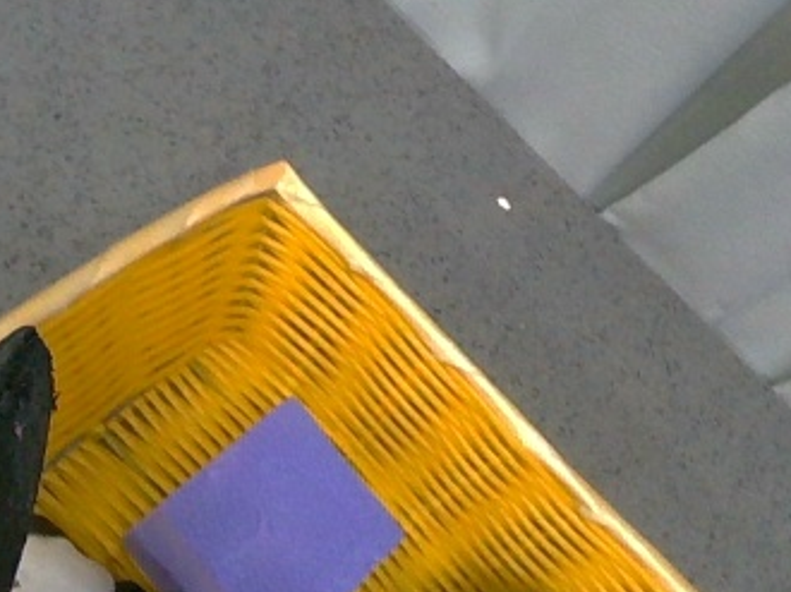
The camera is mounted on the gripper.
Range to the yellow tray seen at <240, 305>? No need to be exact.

approximately 380 millimetres

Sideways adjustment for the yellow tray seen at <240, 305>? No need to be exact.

55 millimetres left

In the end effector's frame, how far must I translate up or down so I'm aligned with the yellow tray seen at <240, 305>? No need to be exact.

163 millimetres down

